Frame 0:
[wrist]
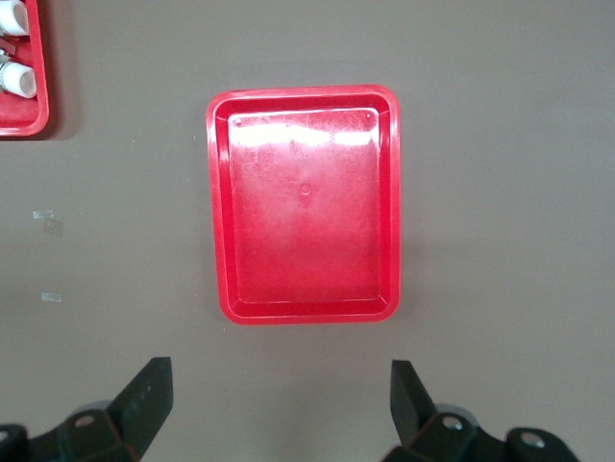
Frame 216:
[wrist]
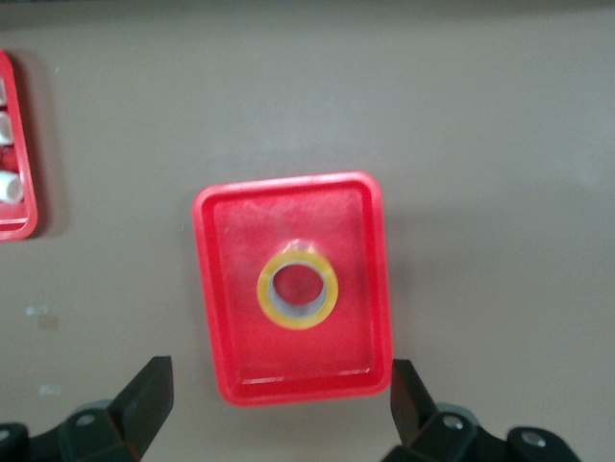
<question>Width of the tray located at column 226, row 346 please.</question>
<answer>26.5 cm.</answer>
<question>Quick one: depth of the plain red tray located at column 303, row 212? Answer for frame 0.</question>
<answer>55.4 cm.</answer>
